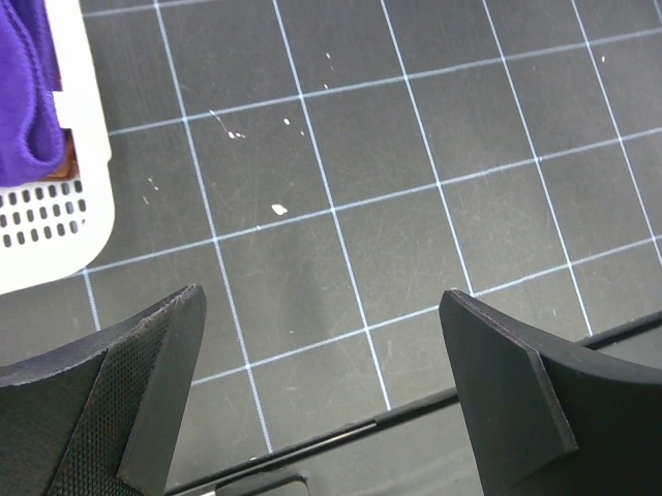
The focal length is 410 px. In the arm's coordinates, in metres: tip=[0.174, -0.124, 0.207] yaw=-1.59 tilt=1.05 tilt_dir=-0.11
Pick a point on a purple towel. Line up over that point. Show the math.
Purple towel: at (31, 133)
Spot straight below the gripper: (288, 309)
Gap right in the image ≈ -0.167 m
Gap up in the image ≈ 0.108 m
Image right, in the arm's axes = (cos(yaw), sin(yaw)) = (cos(-1.59), sin(-1.59)) = (-0.019, -1.000)
Image up, in the arm's axes = (-sin(yaw), cos(yaw)) = (1.000, -0.019)
Move = gap right × image right + gap up × image up = -0.167 × (-0.019, -1.000) + 0.108 × (1.000, -0.019) = (0.111, 0.165) m
New position = tip + move = (0.174, -0.124) + (0.111, 0.165) = (0.285, 0.041) m
Length of the move = √(0.111² + 0.165²) = 0.199 m
Lined up before the move (within 0.02 m)? 0.199 ≥ 0.02, so no
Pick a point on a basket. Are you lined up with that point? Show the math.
Basket: at (56, 222)
Spot straight below the gripper: (288, 309)
Gap right in the image ≈ -0.182 m
Gap up in the image ≈ 0.067 m
Image right, in the arm's axes = (cos(yaw), sin(yaw)) = (cos(-1.59), sin(-1.59)) = (-0.019, -1.000)
Image up, in the arm's axes = (-sin(yaw), cos(yaw)) = (1.000, -0.019)
Move = gap right × image right + gap up × image up = -0.182 × (-0.019, -1.000) + 0.067 × (1.000, -0.019) = (0.070, 0.181) m
New position = tip + move = (0.174, -0.124) + (0.070, 0.181) = (0.244, 0.057) m
Length of the move = √(0.070² + 0.181²) = 0.194 m
Lined up (within 0.02 m)? 0.194 ≥ 0.02, so no
